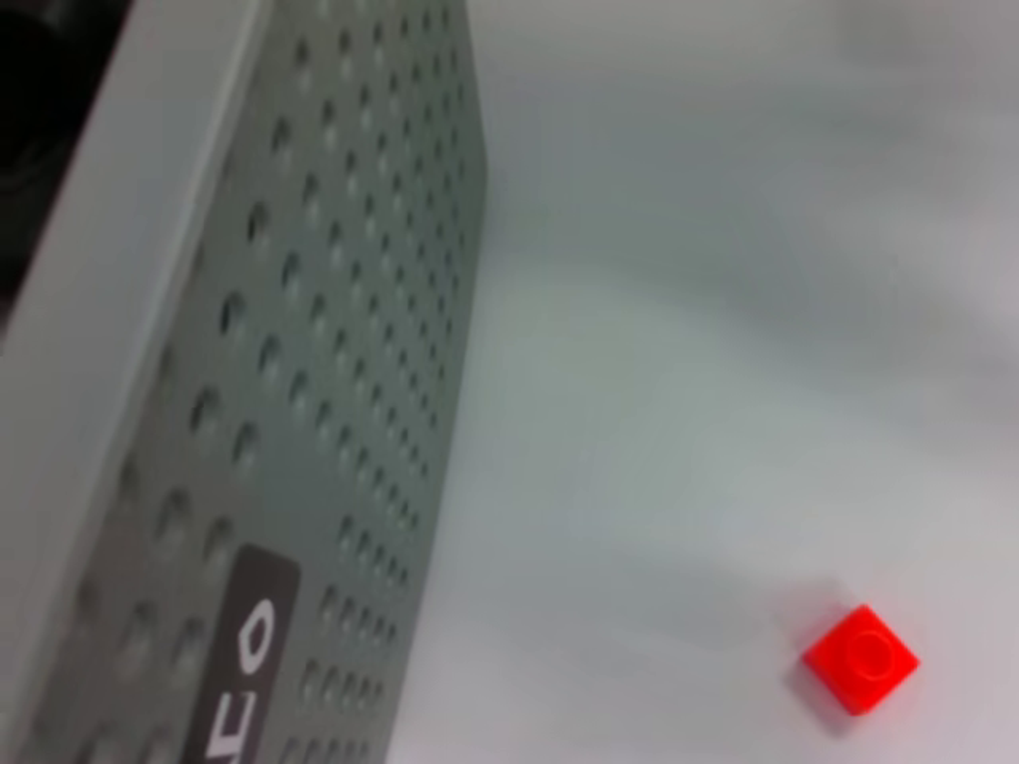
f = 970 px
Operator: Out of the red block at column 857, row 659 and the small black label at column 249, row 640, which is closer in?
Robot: Pretty sure it's the small black label.
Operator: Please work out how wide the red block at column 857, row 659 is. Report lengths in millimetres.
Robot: Close to 17 mm.
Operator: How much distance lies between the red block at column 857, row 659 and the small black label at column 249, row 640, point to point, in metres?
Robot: I'd say 0.132 m.
